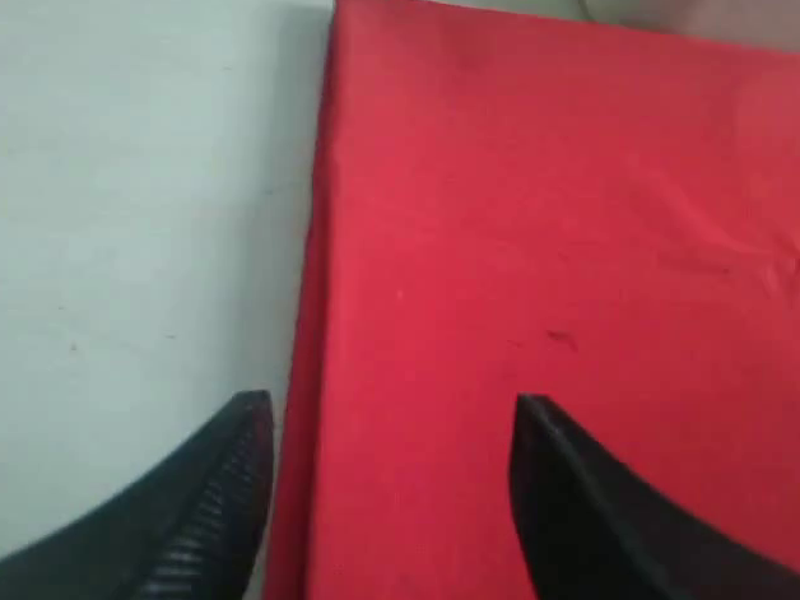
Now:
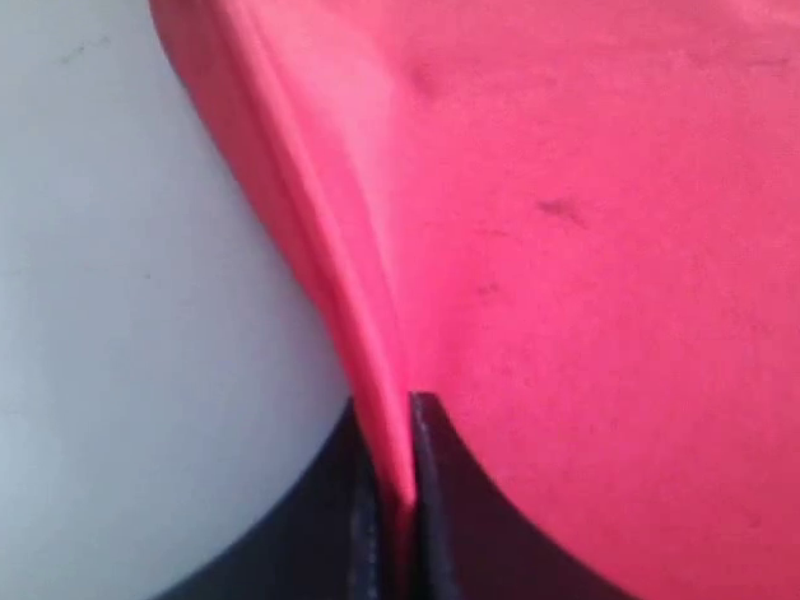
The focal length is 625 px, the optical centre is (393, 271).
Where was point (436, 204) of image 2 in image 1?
[465, 310]
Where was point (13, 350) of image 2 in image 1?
[209, 345]
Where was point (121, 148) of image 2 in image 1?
[285, 246]
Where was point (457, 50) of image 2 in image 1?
[492, 223]
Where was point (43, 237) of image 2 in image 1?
[235, 287]
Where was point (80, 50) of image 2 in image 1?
[271, 188]
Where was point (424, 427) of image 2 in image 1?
on the gripper
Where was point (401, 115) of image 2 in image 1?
[452, 254]
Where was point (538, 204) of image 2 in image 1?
[528, 321]
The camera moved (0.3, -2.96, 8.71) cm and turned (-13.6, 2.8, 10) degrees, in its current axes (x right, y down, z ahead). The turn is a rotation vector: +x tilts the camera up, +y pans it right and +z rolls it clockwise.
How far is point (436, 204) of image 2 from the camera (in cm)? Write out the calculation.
In image 1: (465, 310)
Lens distortion: small
Corrected for the turn = (465, 310) rotated by (13.6, -2.8, -10) degrees = (428, 151)
Disparity in y = 151 - 204 = -53 px
Pixels from centre = 151 - 271 = -120 px
Depth = (focal length * move down - pixels from centre * move ahead) / disparity = (625 * (-2.96) - (-120) * 8.71) / (-53) = (-1850 - (-1045.2)) / (-53) = -804.8 / (-53) = 15.2 cm
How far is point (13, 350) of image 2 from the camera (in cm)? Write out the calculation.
In image 1: (209, 345)
Lens distortion: small
Corrected for the turn = (209, 345) rotated by (13.6, -2.8, -10) degrees = (179, 231)
Disparity in x = 179 - 13 = 166 px
Pixels from centre = 179 - 393 = -214 px
Depth = (focal length * move right - pixels from centre * move ahead) / disparity = (625 * 0.3 - (-214) * 8.71) / 166 = (187.5 - (-1863.94)) / 166 = 2051.44 / 166 = 12.4 cm
